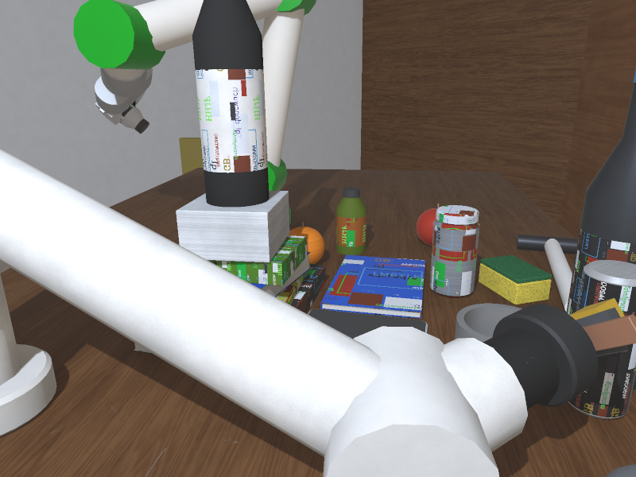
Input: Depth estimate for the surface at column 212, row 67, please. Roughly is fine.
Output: 20 inches
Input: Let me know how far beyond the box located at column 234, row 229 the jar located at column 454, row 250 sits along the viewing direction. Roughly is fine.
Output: 4 inches
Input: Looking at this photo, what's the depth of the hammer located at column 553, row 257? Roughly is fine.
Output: 30 inches
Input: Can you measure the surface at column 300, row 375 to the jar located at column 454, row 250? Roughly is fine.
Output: 17 inches
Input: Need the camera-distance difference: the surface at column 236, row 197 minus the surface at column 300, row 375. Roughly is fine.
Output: 11 inches
